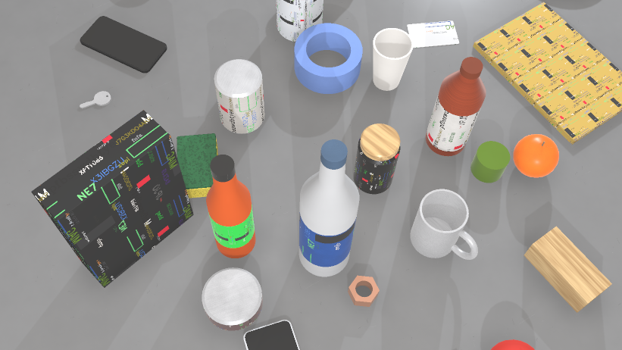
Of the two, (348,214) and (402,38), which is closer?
(348,214)

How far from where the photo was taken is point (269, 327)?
98.5 centimetres

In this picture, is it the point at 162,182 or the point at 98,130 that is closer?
the point at 162,182

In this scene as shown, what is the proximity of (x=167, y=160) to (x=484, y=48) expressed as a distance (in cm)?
62.3

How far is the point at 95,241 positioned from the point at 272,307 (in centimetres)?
26.9

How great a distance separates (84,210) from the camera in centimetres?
84.1

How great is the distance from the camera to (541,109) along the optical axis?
1.174 meters

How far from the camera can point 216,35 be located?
1247 mm

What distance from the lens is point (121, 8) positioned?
127.3 cm

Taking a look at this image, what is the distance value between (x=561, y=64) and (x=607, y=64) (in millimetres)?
81

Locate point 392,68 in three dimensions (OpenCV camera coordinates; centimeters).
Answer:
(13.1, -17.2, 113.2)

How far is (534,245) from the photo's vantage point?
1017 mm

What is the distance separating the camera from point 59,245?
3.436 feet

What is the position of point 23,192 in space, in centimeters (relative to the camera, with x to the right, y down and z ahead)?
(-45.0, 2.7, 108.9)

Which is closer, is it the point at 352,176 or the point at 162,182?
the point at 162,182

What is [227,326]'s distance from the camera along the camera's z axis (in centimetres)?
96.6

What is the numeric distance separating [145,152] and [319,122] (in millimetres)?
378
